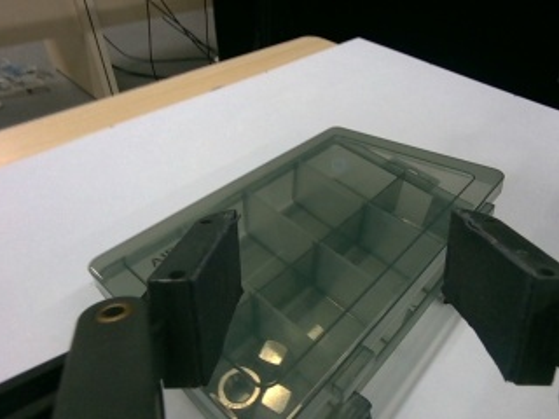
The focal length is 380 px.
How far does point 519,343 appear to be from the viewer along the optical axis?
6.9 cm

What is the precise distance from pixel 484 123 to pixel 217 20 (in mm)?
1246

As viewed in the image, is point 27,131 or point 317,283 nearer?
point 317,283

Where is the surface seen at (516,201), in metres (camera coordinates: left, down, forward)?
(-0.202, -0.007, 0.304)

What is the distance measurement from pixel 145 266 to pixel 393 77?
39.4 centimetres

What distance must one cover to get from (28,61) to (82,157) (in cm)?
205.9

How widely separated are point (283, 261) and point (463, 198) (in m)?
0.123

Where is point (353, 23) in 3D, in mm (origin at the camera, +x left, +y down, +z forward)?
(-213, -530, 1058)

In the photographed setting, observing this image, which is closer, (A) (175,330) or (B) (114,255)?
(A) (175,330)

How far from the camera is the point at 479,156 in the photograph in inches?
13.84

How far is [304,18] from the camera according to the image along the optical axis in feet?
3.850

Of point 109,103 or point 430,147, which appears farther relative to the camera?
point 109,103

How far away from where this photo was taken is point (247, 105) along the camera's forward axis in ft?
1.364

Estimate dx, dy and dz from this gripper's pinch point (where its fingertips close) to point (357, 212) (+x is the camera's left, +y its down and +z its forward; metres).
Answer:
(-0.028, -0.005, 0.122)

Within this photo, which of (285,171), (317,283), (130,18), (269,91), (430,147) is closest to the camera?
(317,283)

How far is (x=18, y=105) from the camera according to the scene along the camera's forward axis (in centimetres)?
168.0

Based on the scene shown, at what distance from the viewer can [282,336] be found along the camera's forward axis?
19.1 cm

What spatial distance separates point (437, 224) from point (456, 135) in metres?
0.168

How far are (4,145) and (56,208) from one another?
14.5 centimetres

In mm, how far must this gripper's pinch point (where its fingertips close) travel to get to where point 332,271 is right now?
110

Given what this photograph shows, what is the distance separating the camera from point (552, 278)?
6.5 centimetres

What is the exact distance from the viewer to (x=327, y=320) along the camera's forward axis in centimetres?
22.2

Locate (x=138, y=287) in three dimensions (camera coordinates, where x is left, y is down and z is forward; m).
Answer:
(0.075, 0.042, 0.210)

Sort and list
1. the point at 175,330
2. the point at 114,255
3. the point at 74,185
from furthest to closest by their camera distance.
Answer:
the point at 74,185 > the point at 114,255 > the point at 175,330

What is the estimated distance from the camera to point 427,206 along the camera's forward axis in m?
0.261

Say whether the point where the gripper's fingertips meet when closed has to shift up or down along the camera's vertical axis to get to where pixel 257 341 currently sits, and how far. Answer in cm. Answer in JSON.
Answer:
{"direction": "down", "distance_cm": 6.7}

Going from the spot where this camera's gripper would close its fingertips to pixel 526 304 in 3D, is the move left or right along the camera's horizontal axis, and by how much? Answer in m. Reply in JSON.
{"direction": "right", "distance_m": 0.026}
